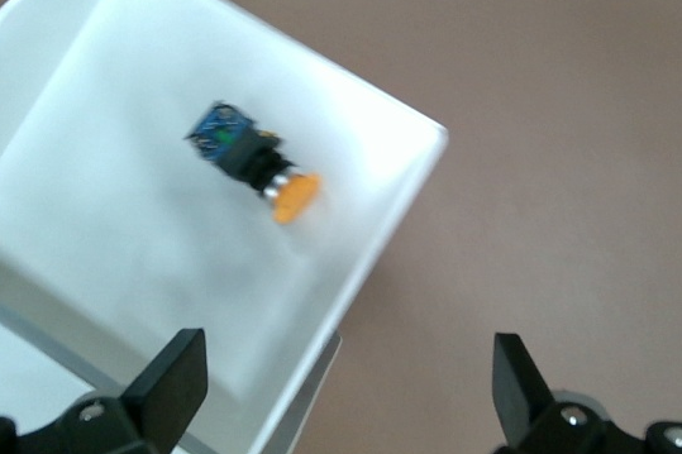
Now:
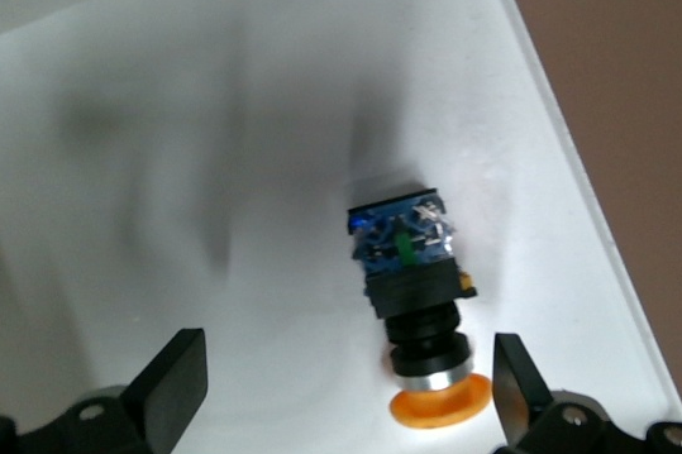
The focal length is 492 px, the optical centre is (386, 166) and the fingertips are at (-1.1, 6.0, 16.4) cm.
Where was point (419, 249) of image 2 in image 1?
[234, 135]
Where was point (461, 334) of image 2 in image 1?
[283, 159]
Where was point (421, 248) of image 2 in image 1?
[235, 133]
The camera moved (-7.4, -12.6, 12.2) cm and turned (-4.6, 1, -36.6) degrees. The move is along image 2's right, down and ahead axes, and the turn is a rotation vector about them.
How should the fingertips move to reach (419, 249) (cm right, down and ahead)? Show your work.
Same point in image 1: (234, 135)
Lens distortion: small
With the camera's turn undone = (234, 135) rotated by (4.6, -1, 36.6) degrees = (285, 8)
Disparity in y = 8 - 249 = -241 px
Pixels from centre = 8 - 166 = -158 px
Depth = (focal length * move down - pixels from centre * move ahead) / disparity = (492 * (-12.6) - (-158) * 12.2) / (-241) = (-6199.2 - (-1927.6)) / (-241) = -4271.6 / (-241) = 17.7 cm
Right of the camera = (x - centre x) * depth / focal length = (419 - 386) * 17.7 / 492 = 1.2 cm
Down from the camera = (y - centre y) * depth / focal length = (249 - 166) * 17.7 / 492 = 3.0 cm
From the fingertips = (right, down, depth) - fingertips = (1.2, 3.0, 17.7) - (-1.1, 6.0, 16.4) = (2.3, -3.0, 1.3) cm
Between the fingers? no
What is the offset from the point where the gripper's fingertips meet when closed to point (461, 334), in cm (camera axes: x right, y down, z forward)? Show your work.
Same point in image 1: (283, 159)
Lens distortion: small
With the camera's turn undone = (283, 159) rotated by (4.6, -1, 36.6) degrees = (311, 58)
Disparity in y = 58 - 334 = -276 px
Pixels from centre = 58 - 166 = -108 px
Depth = (focal length * move down - pixels from centre * move ahead) / disparity = (492 * (-12.6) - (-108) * 12.2) / (-276) = (-6199.2 - (-1317.6)) / (-276) = -4881.6 / (-276) = 17.7 cm
Right of the camera = (x - centre x) * depth / focal length = (461 - 386) * 17.7 / 492 = 2.7 cm
Down from the camera = (y - centre y) * depth / focal length = (334 - 166) * 17.7 / 492 = 6.0 cm
From the fingertips = (right, down, depth) - fingertips = (2.7, 6.0, 17.7) - (-1.1, 6.0, 16.4) = (3.8, 0.0, 1.3) cm
Between the fingers? maybe
